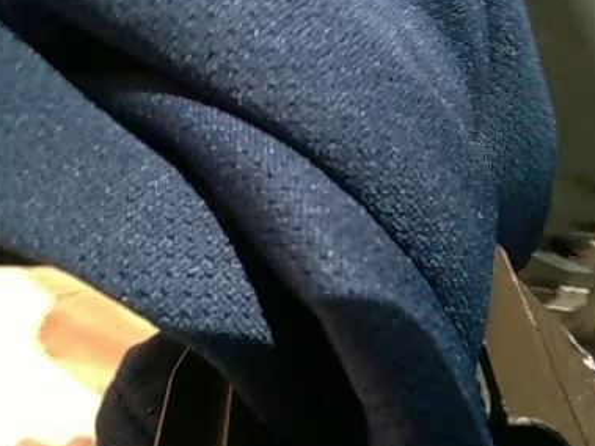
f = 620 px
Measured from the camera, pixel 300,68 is 6.0 cm away.
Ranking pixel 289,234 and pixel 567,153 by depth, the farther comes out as pixel 567,153.
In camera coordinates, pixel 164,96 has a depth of 6.0 cm.
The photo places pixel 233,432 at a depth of 7.0 cm.
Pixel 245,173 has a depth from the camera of 5.8 cm.
